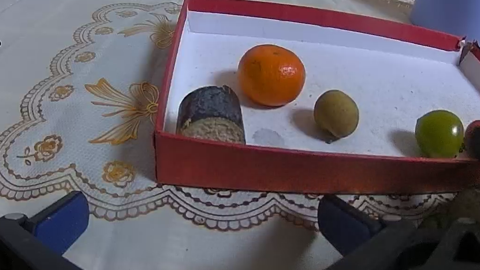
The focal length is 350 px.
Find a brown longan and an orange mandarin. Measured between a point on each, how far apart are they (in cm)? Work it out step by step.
Brown longan: at (336, 114), depth ≈ 19.2 cm
Orange mandarin: at (272, 74), depth ≈ 20.9 cm
Gap across the image ≈ 4.2 cm
Depth gap = 20.9 - 19.2 = 1.7 cm
Distance = √(gap across the image² + depth gap²) = √(4.2² + 1.7²) = 4.5 cm
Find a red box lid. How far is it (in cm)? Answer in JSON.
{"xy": [288, 171], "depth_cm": 15.7}
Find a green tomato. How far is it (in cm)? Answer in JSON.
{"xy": [439, 134], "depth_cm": 18.1}
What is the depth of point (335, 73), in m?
0.268
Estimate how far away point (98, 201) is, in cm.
15.6
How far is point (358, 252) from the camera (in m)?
0.074
